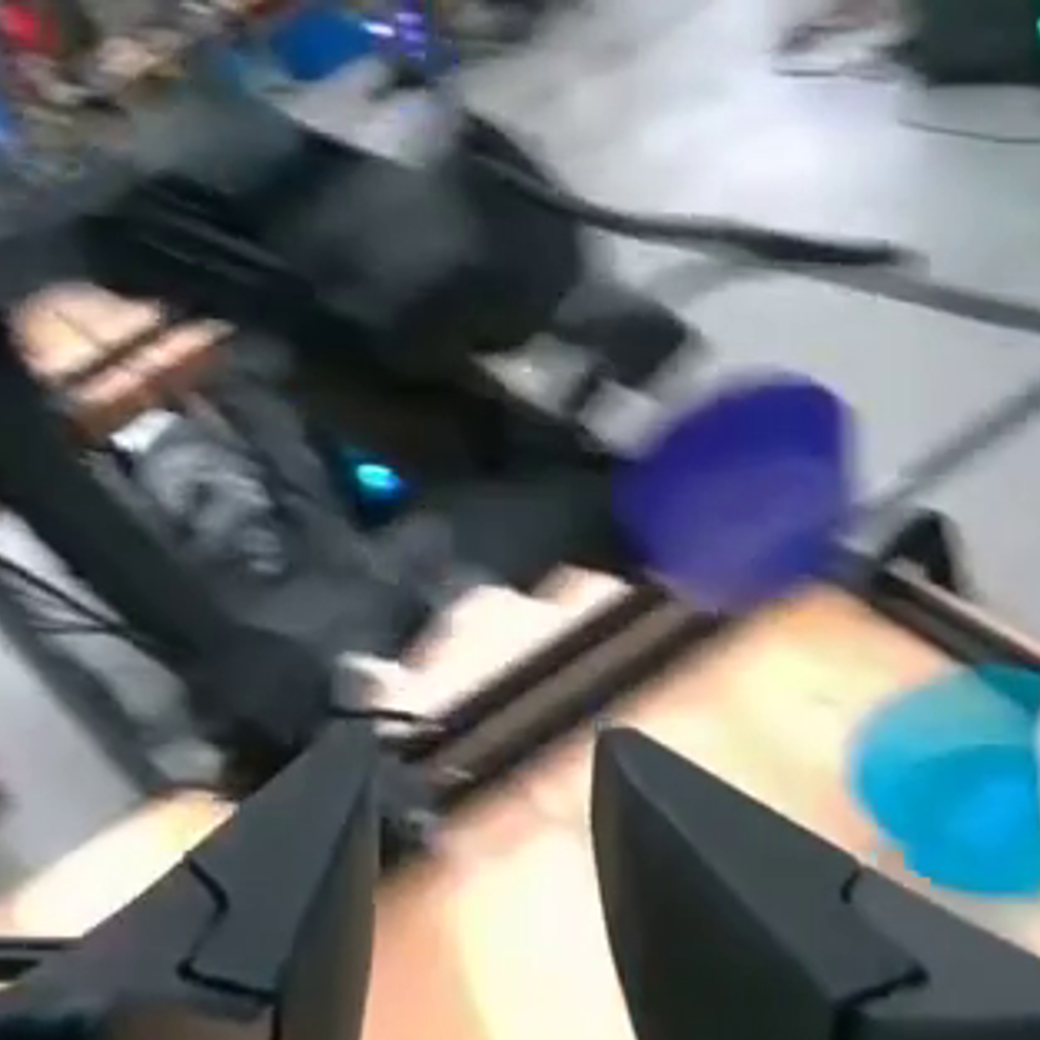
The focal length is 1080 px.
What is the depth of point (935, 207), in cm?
269.5
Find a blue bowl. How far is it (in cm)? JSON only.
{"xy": [941, 752], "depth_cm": 55.7}
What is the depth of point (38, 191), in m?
0.432
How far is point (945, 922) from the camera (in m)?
0.067
